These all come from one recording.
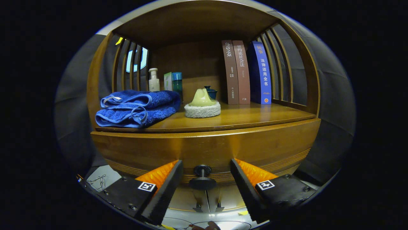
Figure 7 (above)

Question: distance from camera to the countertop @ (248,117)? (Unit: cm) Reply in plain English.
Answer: Along the camera's viewing axis, the countertop @ (248,117) is 17.3 centimeters out.

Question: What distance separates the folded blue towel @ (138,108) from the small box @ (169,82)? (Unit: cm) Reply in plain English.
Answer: A string stretched from the folded blue towel @ (138,108) to the small box @ (169,82) would measure 26.5 centimeters.

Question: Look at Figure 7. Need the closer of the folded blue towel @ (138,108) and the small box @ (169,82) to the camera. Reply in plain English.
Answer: Of the folded blue towel @ (138,108) and the small box @ (169,82), the camera is closer to the folded blue towel.

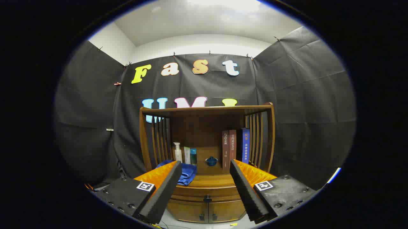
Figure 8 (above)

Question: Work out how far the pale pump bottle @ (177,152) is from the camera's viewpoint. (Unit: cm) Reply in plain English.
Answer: In this image, the depth of the pale pump bottle @ (177,152) is roughly 59.7 centimeters.

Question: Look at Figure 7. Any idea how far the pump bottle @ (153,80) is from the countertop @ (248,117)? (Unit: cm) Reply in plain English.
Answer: The pump bottle @ (153,80) and the countertop @ (248,117) are 36.4 centimeters apart.

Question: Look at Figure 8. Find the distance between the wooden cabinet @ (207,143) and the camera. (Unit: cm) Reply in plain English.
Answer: The estimated depth of the wooden cabinet @ (207,143) from the camera is 71.3 centimeters.

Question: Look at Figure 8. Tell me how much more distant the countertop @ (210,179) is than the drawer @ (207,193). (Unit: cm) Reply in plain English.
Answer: Depth-wise, the countertop @ (210,179) exceeds the drawer @ (207,193) by 8.8 centimeters.

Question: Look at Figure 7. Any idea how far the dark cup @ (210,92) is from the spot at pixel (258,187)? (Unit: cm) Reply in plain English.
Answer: Between the dark cup @ (210,92) and the spot at pixel (258,187), the distance is 33.5 centimeters.

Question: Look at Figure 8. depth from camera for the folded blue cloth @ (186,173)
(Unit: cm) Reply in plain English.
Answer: The camera depth at the folded blue cloth @ (186,173) is 39.7 centimeters.

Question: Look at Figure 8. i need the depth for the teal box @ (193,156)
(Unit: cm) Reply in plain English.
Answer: The camera depth at the teal box @ (193,156) is 59.7 centimeters.

